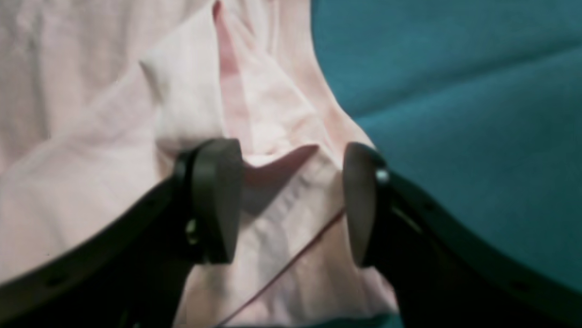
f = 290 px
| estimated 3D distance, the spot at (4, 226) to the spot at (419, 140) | 24.7 centimeters |
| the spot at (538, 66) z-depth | 13.2 centimeters |
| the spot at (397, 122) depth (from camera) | 14.7 centimeters |
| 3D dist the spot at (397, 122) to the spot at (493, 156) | 4.4 centimeters |
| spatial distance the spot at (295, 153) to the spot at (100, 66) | 17.1 centimeters |
